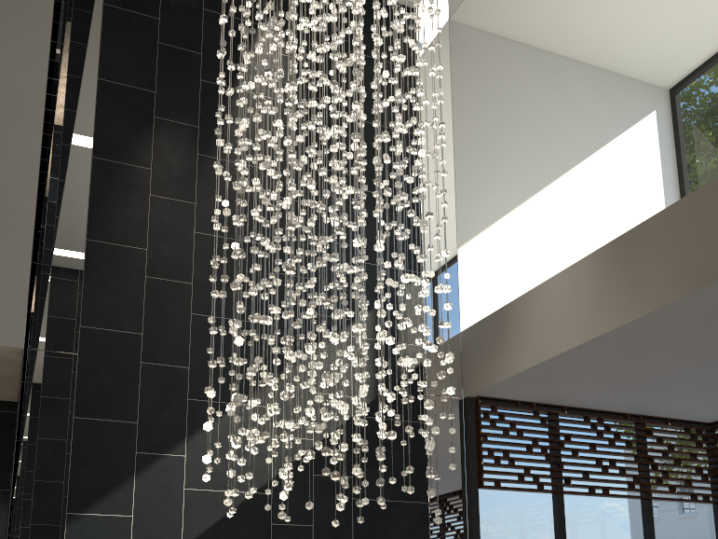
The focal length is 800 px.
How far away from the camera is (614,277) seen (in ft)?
14.7

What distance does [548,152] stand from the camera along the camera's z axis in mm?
6916

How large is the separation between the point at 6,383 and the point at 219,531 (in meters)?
1.81

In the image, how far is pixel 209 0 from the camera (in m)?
6.06

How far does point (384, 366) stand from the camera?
4116 mm

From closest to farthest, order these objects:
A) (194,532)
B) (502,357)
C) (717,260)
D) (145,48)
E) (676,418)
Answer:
1. (717,260)
2. (194,532)
3. (502,357)
4. (145,48)
5. (676,418)

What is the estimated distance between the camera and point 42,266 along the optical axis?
4827 millimetres

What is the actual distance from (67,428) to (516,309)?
288 cm

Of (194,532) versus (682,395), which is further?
(682,395)

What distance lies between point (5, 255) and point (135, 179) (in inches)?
38.0

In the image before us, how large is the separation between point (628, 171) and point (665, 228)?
318cm

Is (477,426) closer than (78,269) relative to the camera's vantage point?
No

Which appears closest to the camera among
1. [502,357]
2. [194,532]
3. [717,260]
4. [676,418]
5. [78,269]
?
[717,260]

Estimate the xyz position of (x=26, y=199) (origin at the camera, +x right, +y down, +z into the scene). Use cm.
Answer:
(-199, -41, 495)

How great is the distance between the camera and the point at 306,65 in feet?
17.4

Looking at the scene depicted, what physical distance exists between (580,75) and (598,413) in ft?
9.90

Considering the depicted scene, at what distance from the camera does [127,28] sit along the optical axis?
18.7 ft

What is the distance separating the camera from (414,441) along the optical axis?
5401mm

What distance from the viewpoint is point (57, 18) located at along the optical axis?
5.51 m

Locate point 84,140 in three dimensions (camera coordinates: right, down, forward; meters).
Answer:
(-1.72, -0.78, 5.26)

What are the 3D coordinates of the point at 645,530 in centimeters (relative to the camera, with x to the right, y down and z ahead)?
(219, 196, 589)

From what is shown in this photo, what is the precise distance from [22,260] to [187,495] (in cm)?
169

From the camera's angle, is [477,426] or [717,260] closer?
[717,260]
